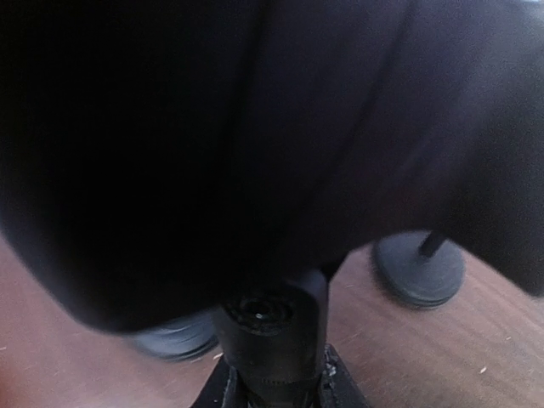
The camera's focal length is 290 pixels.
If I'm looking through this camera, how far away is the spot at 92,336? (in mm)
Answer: Roughly 210 mm from the viewpoint.
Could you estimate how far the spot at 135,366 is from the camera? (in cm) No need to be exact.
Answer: Somewhere near 20 cm.
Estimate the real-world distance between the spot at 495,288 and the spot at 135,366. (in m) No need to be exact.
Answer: Around 0.38 m.
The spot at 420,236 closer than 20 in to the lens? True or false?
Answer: true
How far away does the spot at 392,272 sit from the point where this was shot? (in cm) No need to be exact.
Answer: Approximately 26 cm.
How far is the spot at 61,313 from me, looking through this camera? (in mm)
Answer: I'd estimate 218 mm.
